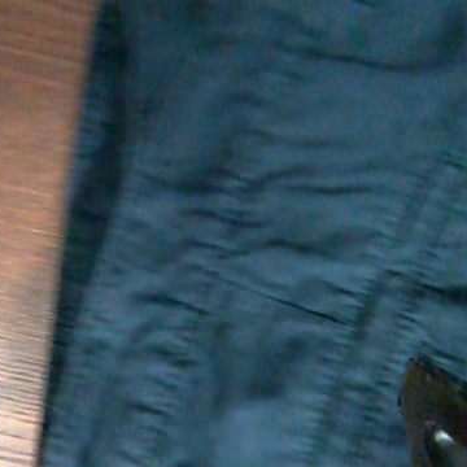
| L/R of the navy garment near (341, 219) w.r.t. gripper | right |
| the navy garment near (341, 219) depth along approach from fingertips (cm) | 8 |
